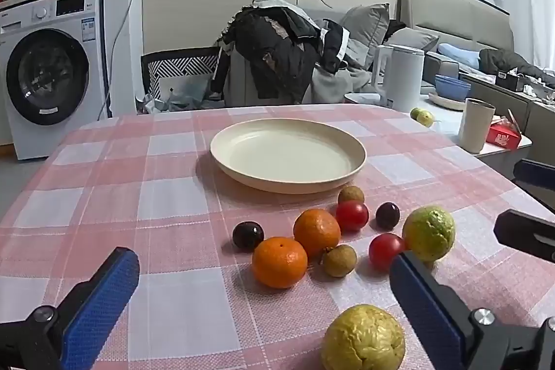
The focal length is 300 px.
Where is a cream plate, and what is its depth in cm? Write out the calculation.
Pixel: (288, 153)
Opposite edges: (210, 151), (365, 161)
Size in pixels = √((365 − 210)² + (161 − 151)²) = 155 px
Actual size ≈ 23.4 cm
Distance from the camera = focal length × actual size ÷ size in pixels = 300 × 23.4 ÷ 155 = 45.3 cm
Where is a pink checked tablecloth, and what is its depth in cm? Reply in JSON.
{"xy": [174, 327], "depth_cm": 20.8}
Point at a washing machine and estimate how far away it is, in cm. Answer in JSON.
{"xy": [50, 73], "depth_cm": 143.1}
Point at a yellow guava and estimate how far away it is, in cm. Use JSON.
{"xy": [363, 346], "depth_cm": 14.3}
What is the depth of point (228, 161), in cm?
46.1
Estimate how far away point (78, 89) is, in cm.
147.6
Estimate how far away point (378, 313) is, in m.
0.16
